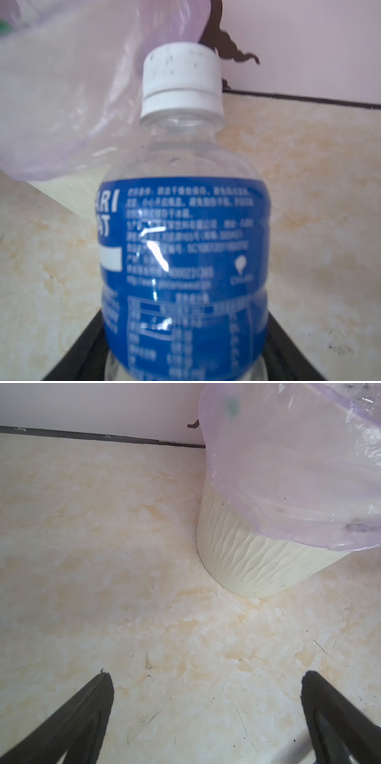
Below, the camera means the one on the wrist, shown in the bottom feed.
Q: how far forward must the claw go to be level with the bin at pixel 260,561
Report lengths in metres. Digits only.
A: 0.182
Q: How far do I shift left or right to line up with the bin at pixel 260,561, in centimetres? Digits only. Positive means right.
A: 7.3
